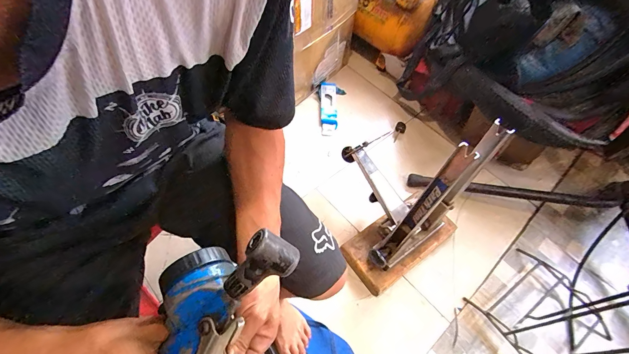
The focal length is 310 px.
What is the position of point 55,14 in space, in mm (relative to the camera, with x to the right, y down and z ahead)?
(-142, -89, 170)

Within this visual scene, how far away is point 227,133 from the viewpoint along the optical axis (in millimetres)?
426

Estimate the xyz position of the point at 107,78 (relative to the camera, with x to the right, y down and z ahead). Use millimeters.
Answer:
(-147, -71, 221)

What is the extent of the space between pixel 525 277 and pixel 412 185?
0.456m

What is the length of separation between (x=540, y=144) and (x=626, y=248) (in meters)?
0.428

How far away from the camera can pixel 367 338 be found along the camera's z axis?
876 millimetres

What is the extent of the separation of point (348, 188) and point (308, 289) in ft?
2.196

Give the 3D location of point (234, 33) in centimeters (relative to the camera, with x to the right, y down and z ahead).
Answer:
(-6.3, -11.4, 24.6)

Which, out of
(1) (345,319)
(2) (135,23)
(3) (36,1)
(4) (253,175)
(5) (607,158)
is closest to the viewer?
(3) (36,1)

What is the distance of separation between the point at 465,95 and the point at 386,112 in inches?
12.38

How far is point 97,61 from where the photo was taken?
0.205m

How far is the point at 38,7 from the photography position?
0.165 metres

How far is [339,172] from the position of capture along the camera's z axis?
1169 mm

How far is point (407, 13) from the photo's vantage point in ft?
4.122

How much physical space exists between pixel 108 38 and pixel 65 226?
32.4cm

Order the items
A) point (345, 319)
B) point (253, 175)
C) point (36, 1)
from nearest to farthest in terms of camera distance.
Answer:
point (36, 1) < point (253, 175) < point (345, 319)

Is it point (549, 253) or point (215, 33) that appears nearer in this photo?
point (215, 33)

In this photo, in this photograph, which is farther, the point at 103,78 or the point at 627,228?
the point at 627,228

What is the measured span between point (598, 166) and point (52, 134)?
1.621 metres

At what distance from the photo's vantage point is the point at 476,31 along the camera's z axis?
107.2 cm

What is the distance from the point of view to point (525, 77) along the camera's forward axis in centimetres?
101.9

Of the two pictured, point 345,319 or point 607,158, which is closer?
point 345,319

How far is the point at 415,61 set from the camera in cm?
132.6
